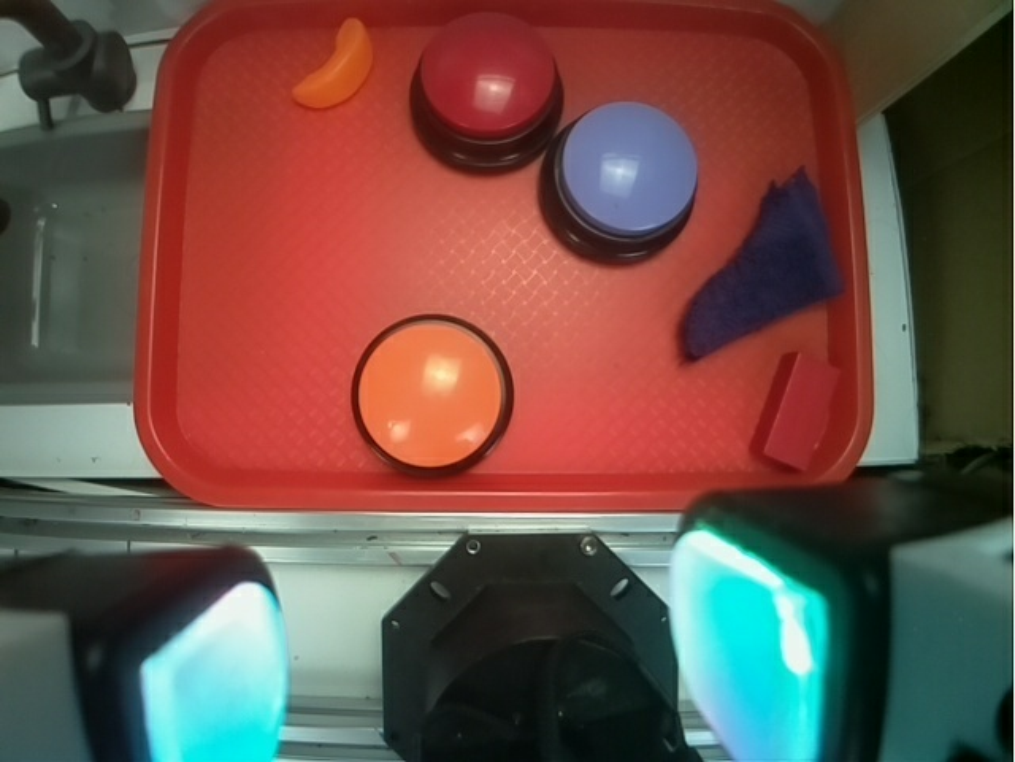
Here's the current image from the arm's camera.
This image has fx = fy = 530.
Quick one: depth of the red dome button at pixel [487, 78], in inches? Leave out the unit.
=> 10.6
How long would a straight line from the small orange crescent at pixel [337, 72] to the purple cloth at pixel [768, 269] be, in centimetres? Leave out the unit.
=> 26.8
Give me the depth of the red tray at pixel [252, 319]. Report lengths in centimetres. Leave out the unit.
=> 29.4
